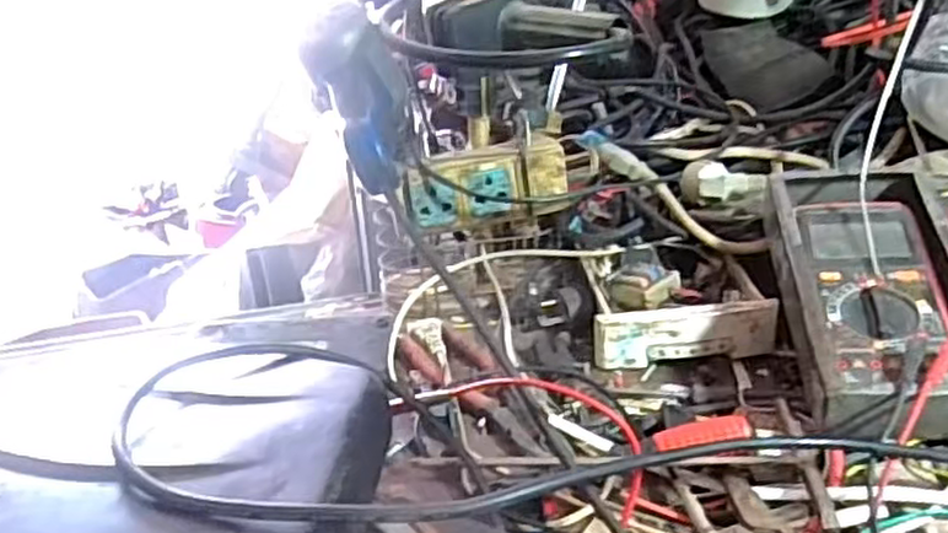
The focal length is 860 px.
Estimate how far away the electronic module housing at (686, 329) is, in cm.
63.1
